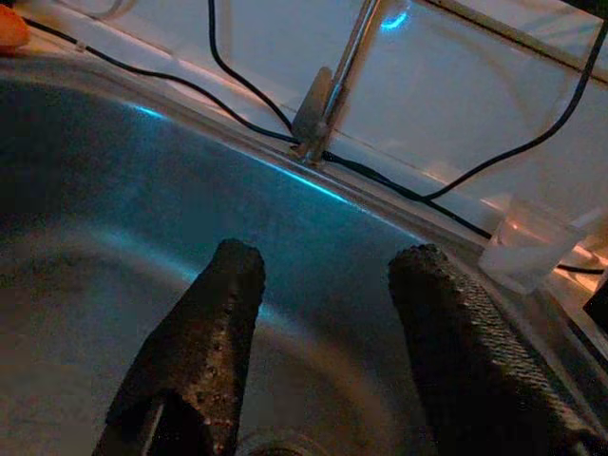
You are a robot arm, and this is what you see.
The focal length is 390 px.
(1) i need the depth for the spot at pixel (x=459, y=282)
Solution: Approximately 7.9 cm.
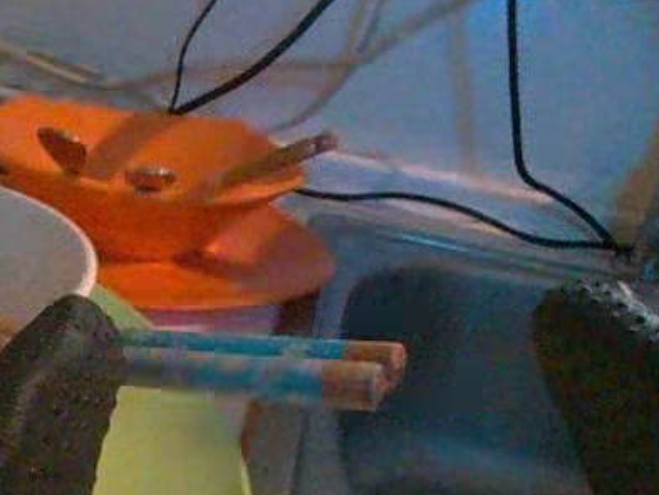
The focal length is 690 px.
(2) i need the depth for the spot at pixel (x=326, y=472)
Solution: Approximately 24.4 cm.
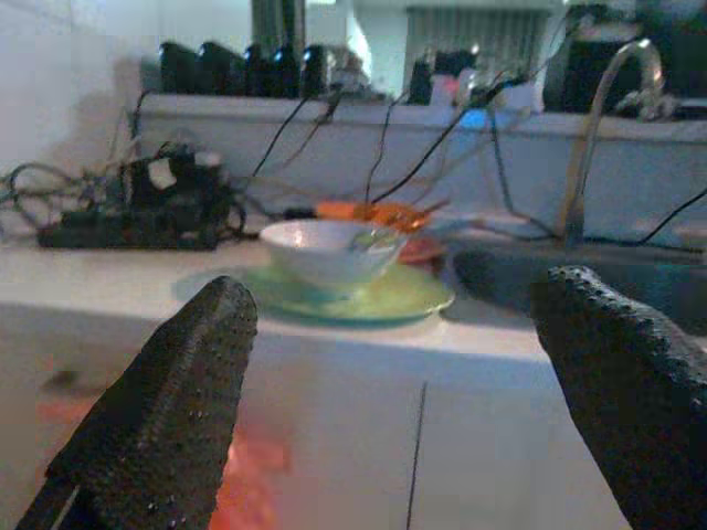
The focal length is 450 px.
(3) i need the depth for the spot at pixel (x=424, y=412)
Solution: Approximately 42.7 cm.
